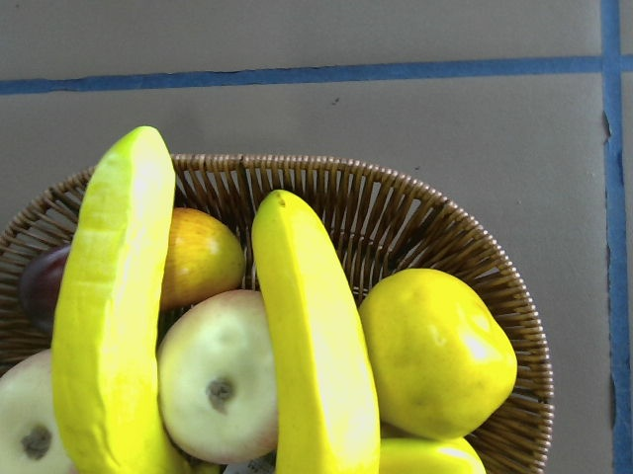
Sweeping your gaze down the frame from its upper edge, which would you notice first, the plump yellow fruit at 205,264 or the banana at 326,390? -> the plump yellow fruit
Scrolling through this picture from its lower end, which of the banana or the plump yellow fruit at 205,264 do you come across first? -> the banana
Is more or less of the plump yellow fruit at 205,264 found on the photo's right half than on its left half? -> less
If the rounded yellow fruit at 442,357 is struck on the side facing toward the banana, which way does it get knocked from the camera's view, right or left? -> right
Scanning the picture left to right like English text, which would you reach first, the rounded yellow fruit at 442,357 or the banana? -> the banana
If a spotlight crossed the photo starting at the right edge, would it light the plump yellow fruit at 205,264 before or after lighting the centre? -> after
